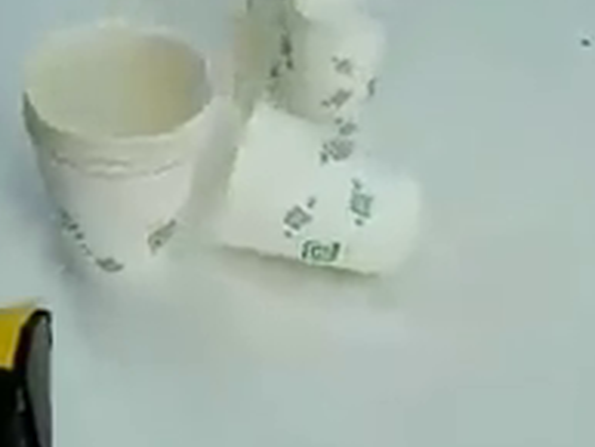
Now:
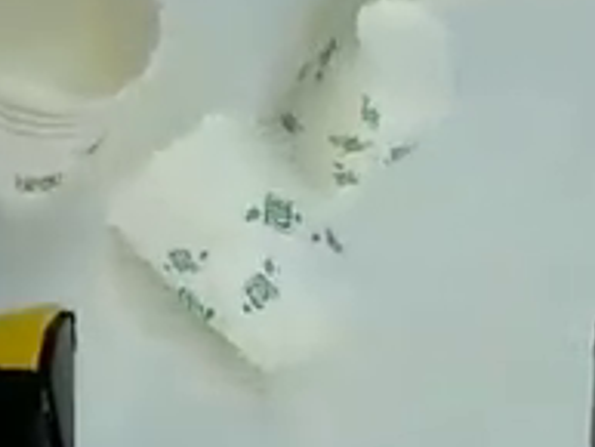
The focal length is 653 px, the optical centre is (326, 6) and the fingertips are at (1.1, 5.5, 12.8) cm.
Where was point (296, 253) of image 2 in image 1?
[368, 166]
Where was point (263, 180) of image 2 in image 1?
[314, 134]
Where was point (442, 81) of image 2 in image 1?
[376, 17]
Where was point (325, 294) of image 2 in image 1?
[400, 183]
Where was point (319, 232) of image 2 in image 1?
[368, 151]
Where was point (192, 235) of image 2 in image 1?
[296, 194]
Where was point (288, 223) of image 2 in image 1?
[347, 153]
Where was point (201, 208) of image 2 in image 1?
[287, 176]
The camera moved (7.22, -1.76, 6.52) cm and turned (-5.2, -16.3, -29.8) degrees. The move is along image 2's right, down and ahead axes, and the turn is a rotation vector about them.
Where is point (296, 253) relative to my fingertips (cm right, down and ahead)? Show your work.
In image 1: (368, 166)
Lens distortion: noticeable, but triangulation still works here
Corrected for the turn = (368, 166) rotated by (5.2, 16.3, 29.8) degrees = (477, 160)
Shift in x = 477 - 296 = 181 px
Pixels from centre = 477 - 326 = 151 px
Depth = (focal length * move right - pixels from centre * move ahead) / shift = (653 * 7.22 - 151 * 6.52) / 181 = (4714.66 - 984.52) / 181 = 3730.14 / 181 = 20.6 cm
Right of the camera: about -1.0 cm
Down from the camera: about 8.2 cm
Offset = (right, down, depth) - fingertips = (-1.0, 8.2, 20.6) - (1.1, 5.5, 12.8) = (-2.1, 2.7, 7.8) cm
Is that point where the fingertips would close? no
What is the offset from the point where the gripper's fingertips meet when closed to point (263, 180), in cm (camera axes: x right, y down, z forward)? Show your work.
In image 1: (314, 134)
Lens distortion: small
Corrected for the turn = (314, 134) rotated by (5.2, 16.3, 29.8) degrees = (446, 103)
Shift in x = 446 - 263 = 183 px
Pixels from centre = 446 - 326 = 120 px
Depth = (focal length * move right - pixels from centre * move ahead) / shift = (653 * 7.22 - 120 * 6.52) / 183 = (4714.66 - 782.4) / 183 = 3932.26 / 183 = 21.5 cm
Right of the camera: about -2.1 cm
Down from the camera: about 5.9 cm
Offset = (right, down, depth) - fingertips = (-2.1, 5.9, 21.5) - (1.1, 5.5, 12.8) = (-3.2, 0.4, 8.7) cm
Is that point where the fingertips would close? no
